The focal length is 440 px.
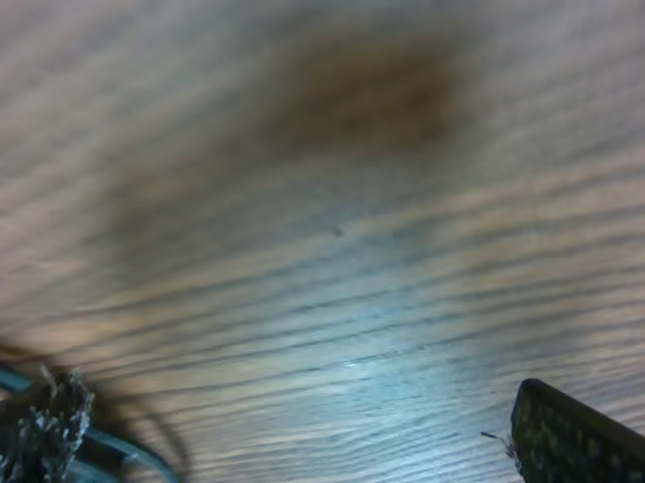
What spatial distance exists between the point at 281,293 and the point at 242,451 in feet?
0.23

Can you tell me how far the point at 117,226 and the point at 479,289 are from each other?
0.342 feet

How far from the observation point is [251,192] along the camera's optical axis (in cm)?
11.6

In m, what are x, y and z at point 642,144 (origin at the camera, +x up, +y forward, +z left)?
(0.024, 0.109, -0.078)

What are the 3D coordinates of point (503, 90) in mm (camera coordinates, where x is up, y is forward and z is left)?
(36, 104, -43)

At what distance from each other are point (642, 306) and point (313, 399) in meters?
0.10

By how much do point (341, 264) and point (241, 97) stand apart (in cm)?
5.2

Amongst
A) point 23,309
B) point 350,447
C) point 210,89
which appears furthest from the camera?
point 350,447

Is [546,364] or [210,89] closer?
[210,89]

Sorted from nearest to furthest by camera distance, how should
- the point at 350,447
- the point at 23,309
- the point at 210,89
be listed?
the point at 210,89 → the point at 23,309 → the point at 350,447

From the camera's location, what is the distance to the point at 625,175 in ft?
0.37

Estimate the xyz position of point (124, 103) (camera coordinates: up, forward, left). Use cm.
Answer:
(3.5, 10.7, 5.0)

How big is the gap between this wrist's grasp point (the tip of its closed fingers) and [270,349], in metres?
0.04

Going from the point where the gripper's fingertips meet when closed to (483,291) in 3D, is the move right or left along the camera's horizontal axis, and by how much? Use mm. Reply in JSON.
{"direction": "right", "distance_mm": 50}

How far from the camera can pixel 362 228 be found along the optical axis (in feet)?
0.39

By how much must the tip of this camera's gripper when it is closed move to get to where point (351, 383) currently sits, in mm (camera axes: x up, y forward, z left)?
(-11, 46, -14)

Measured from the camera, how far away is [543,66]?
0.335 feet

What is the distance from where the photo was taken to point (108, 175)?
0.375ft

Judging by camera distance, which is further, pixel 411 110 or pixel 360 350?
pixel 360 350

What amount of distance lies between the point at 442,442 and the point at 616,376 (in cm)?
5.8

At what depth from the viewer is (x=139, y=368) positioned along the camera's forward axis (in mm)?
141

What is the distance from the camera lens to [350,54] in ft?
0.33

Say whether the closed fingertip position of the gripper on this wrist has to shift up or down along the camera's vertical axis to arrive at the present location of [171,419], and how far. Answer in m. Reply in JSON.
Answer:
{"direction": "down", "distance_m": 0.028}

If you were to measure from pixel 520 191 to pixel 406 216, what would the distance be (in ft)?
0.10

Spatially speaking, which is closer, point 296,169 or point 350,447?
point 296,169

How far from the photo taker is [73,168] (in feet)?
0.37

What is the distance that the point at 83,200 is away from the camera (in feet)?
0.39
